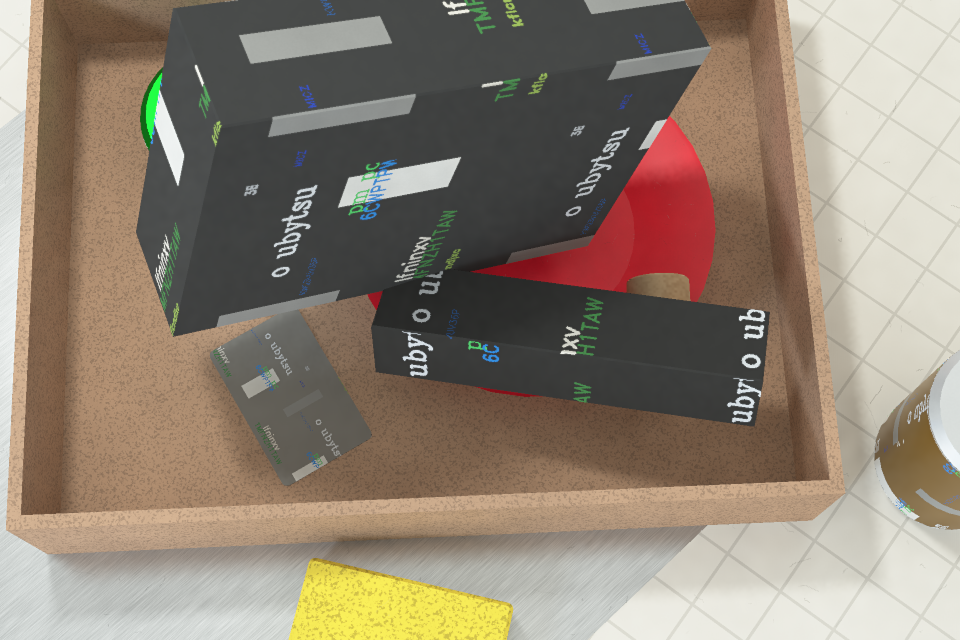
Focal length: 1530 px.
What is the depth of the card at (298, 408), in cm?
84.9
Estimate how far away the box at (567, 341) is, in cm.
73.8
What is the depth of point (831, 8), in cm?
89.6
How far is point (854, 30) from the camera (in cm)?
89.1
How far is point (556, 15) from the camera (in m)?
0.659
